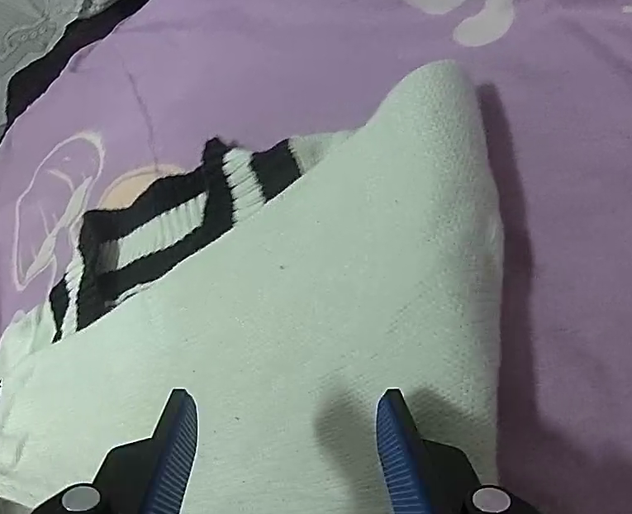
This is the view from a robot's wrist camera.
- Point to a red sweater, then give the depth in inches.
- Not visible
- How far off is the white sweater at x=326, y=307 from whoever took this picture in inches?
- 6.7 in
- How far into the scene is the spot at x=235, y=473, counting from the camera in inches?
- 6.5 in
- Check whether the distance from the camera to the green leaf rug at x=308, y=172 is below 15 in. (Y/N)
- Not found
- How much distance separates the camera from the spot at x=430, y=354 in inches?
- 5.6 in
